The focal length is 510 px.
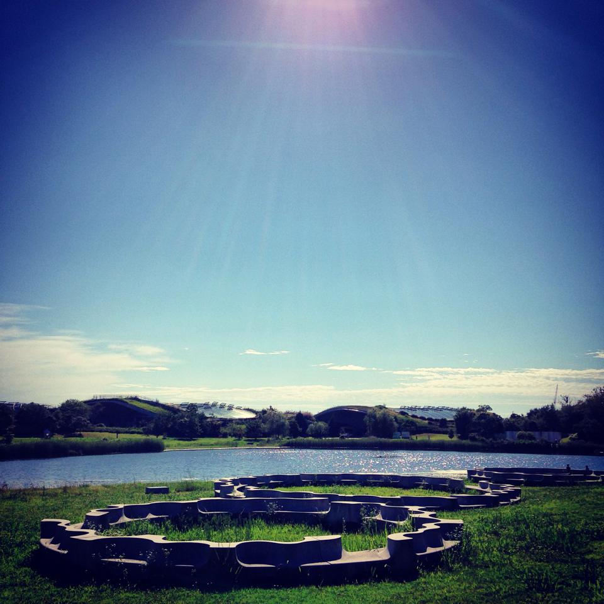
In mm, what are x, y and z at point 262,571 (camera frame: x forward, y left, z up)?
(11297, 887, -5983)

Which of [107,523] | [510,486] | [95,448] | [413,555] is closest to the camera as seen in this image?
[413,555]

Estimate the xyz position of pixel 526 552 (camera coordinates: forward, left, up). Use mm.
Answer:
(13109, -5793, -6457)

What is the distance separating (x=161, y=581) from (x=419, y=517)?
7111 millimetres

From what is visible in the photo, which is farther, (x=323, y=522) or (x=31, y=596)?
(x=323, y=522)

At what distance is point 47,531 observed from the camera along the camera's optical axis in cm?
1514

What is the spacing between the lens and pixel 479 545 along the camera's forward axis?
13.8 metres

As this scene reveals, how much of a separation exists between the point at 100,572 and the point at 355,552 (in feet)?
19.9

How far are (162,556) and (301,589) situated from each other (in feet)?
11.1

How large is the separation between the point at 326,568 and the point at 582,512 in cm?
1164

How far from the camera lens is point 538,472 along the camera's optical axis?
3638 cm

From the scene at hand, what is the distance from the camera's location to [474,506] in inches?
851

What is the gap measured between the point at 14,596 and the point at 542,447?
257 feet

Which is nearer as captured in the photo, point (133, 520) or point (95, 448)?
point (133, 520)

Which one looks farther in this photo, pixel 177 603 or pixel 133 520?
pixel 133 520

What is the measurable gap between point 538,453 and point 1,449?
7141 cm

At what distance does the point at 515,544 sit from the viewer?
13898mm

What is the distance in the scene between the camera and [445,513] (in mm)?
19438

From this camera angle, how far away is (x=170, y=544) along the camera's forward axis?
1195cm

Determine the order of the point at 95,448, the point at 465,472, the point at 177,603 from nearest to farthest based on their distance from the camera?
the point at 177,603, the point at 465,472, the point at 95,448

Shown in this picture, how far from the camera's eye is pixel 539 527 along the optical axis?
51.6 ft

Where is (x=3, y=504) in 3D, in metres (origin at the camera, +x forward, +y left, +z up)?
(23.91, 14.02, -9.53)

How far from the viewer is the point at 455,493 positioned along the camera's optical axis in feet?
87.0
